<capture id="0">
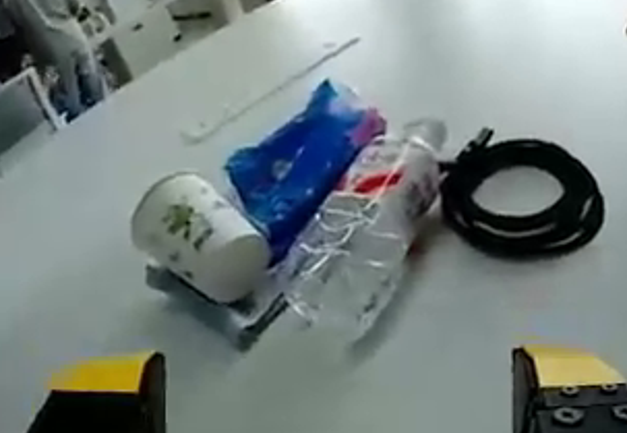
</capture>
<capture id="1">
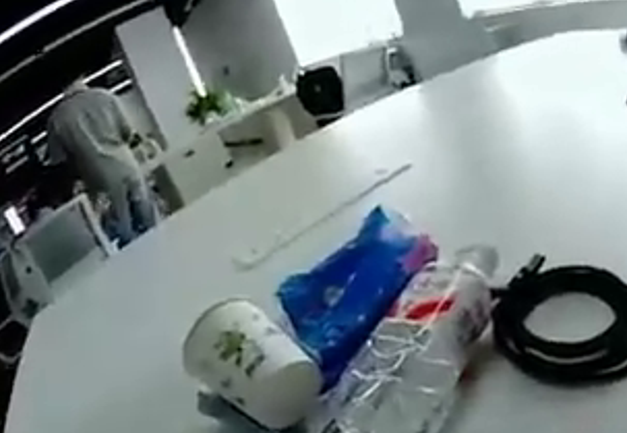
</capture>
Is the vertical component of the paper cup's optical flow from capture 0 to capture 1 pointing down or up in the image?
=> down
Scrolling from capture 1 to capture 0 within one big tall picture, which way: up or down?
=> down
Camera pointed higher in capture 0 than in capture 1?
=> no
